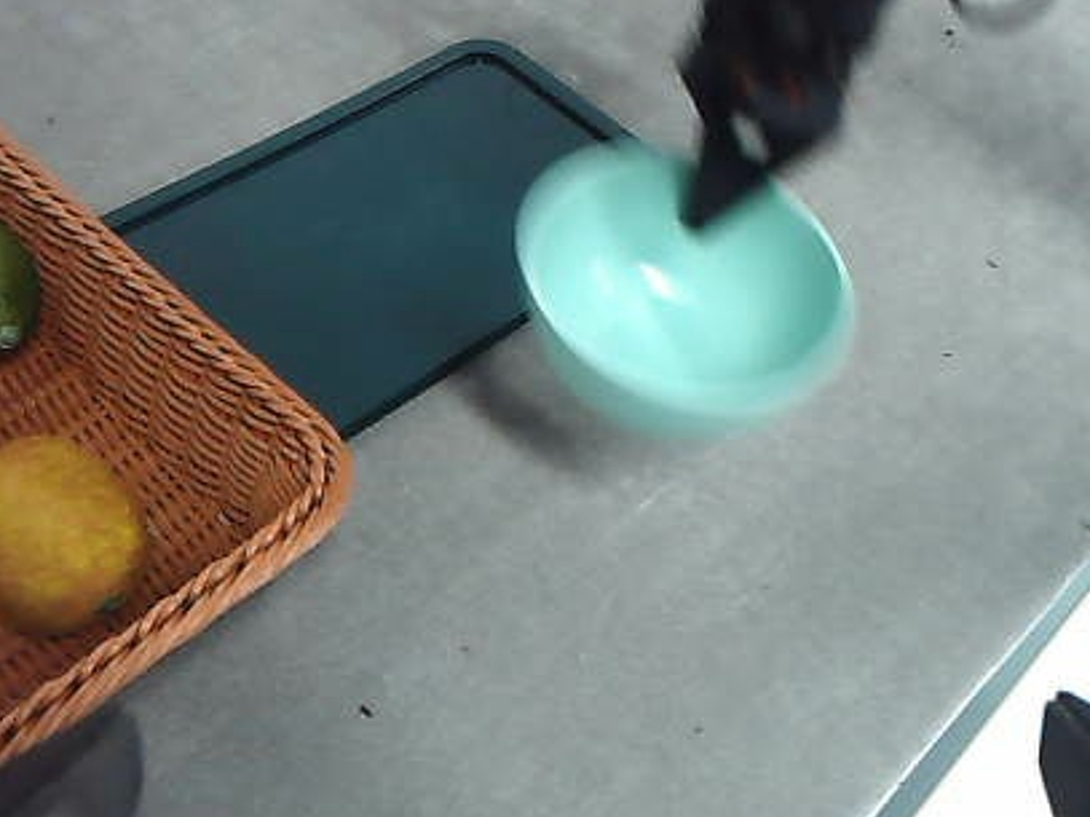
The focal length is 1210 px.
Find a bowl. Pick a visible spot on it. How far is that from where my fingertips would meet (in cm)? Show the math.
Where the fingertips would meet: pixel (605, 732), depth ≈ 12.3 cm
Bowl: pixel (686, 330), depth ≈ 50.0 cm
Forward = object depth - fingertip depth = 50.0 - 12.3 = 37.7 cm
Right of the fingertips ≈ 3.6 cm
Down from the fingertips ≈ -7.5 cm
Straight-line distance = √(forward² + right² + down²) = √(37.7² + 3.6² + (-7.5)²) = 38.6 cm
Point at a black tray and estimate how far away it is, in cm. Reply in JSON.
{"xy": [346, 245], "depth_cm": 56.7}
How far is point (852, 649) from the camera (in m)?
0.477
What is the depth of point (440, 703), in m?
0.441
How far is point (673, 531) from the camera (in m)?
0.499
